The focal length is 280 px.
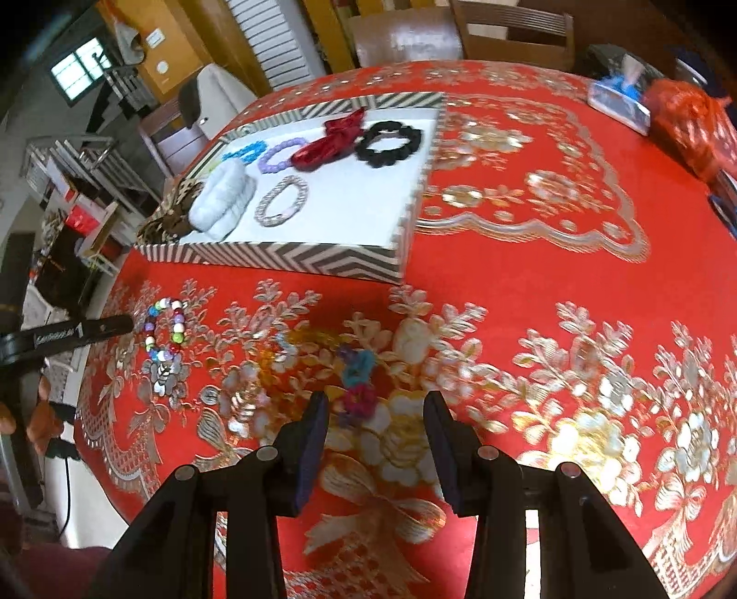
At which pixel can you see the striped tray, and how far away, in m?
[295,256], 0.169 m

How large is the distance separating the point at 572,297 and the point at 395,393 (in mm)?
122

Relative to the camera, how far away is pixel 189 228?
0.26m

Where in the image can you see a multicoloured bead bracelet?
(166, 330)

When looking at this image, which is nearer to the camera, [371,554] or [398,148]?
[371,554]

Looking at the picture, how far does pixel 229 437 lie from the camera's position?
15.9cm

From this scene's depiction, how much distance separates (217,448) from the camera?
15.7 cm

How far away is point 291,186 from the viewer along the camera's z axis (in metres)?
0.24

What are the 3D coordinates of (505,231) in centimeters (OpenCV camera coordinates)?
(9.1, -6.5, 17.1)

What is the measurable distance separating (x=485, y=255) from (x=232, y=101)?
0.95 m

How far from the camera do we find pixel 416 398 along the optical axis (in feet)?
0.47

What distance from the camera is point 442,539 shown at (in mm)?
109

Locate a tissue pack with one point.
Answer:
[619, 104]

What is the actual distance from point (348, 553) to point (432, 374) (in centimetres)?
10.9

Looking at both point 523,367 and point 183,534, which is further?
point 523,367

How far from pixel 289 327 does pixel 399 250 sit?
3.38 inches

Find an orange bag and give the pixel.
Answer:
(691,124)

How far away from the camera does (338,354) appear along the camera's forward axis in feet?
0.54

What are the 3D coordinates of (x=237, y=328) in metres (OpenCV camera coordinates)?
(-0.097, 0.001, 0.191)

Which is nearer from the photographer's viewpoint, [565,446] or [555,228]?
[565,446]

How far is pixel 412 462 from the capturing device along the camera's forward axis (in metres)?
0.13
